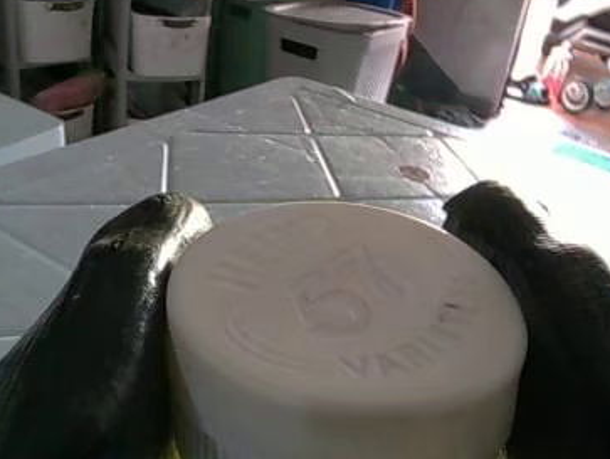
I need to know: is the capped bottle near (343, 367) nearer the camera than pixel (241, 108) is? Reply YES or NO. YES
